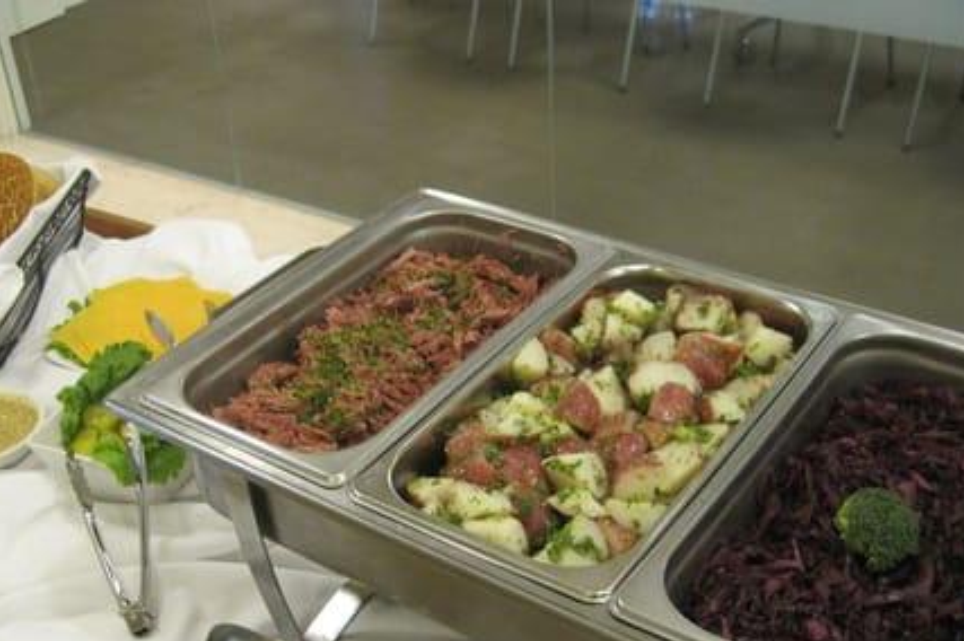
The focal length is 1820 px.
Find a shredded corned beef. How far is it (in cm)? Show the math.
Location: (380, 350)
Edge pixels: (249, 432), (513, 269)
Size in the image = √((513 - 249)² + (432 - 269)²) = 310 px
Real size ≈ 22.4 cm
Depth = focal length × real size / size in the image = 1820 × 22.4 / 310 = 131.5 cm
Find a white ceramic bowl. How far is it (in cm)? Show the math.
Location: (95, 470)
Edge pixels: (32, 445), (174, 497)
Size in the image = √((174 - 32)² + (497 - 445)²) = 151 px
Real size ≈ 11.6 cm
Depth = focal length × real size / size in the image = 1820 × 11.6 / 151 = 139.8 cm
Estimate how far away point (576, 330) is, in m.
1.303
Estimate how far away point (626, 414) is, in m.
1.244
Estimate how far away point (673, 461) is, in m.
1.169
